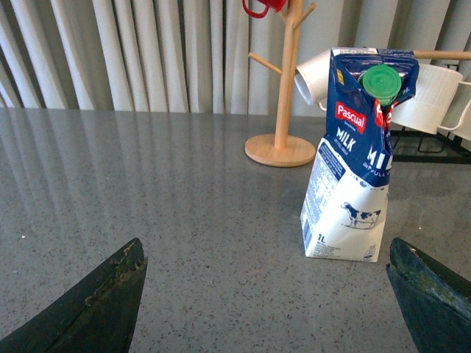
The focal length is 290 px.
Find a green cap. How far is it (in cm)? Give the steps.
Position in the image: (381, 82)
Edge pixels: (368, 69), (396, 94)
Span in the image = √((396 − 368)² + (94 − 69)²) = 38 px
Physical span ≈ 3.0 cm
Distance = focal length × physical span / span in the image = 290 × 3.0 / 38 = 22.9 cm
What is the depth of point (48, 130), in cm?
60.3
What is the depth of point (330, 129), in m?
0.296
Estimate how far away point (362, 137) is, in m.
0.241
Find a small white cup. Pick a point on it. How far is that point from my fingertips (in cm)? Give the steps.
Where the fingertips would meet: at (261, 242), depth ≈ 10.2 cm
Small white cup: at (311, 79), depth ≈ 44.8 cm
Forward = object depth − fingertip depth = 44.8 − 10.2 = 34.6 cm
Right of the fingertips ≈ 10.8 cm
Down from the fingertips ≈ -17.8 cm
Distance = √(forward² + right² + down²) = √(34.6² + 10.8² + (-17.8)²) = 40.4 cm
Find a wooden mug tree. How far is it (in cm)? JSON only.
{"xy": [278, 148], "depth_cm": 52.6}
